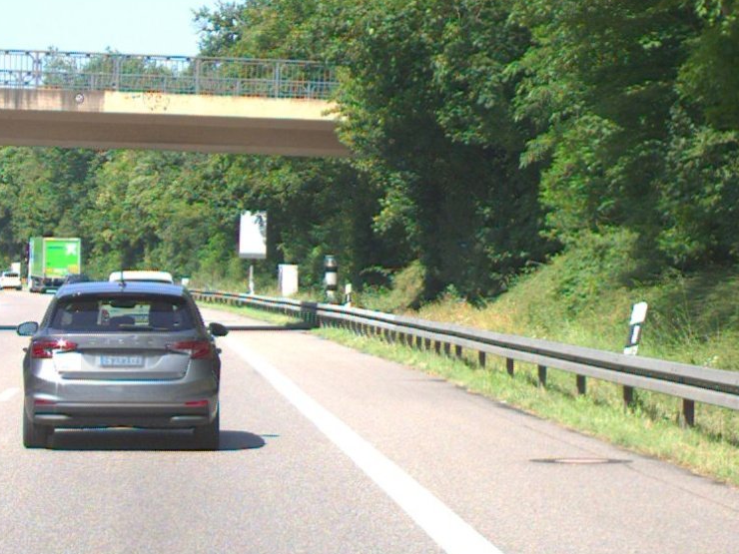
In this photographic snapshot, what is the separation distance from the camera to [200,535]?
1980 cm

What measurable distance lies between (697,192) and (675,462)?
29844 mm

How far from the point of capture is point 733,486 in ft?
83.1

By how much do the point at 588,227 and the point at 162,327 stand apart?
4441 centimetres

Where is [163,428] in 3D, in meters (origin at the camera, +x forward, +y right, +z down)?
(27.97, -1.69, 1.24)

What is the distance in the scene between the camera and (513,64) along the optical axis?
73955 millimetres

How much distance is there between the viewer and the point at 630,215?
229ft

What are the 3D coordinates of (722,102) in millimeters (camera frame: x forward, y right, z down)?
(49162, 5028, -2477)

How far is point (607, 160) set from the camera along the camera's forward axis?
68557 millimetres

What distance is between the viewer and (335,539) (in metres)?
19.8

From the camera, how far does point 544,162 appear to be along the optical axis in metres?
79.3

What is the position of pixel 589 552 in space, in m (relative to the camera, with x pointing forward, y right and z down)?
(19.35, 1.24, 1.54)

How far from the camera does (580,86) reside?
72.5 m

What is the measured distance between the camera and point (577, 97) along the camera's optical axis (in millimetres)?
73824
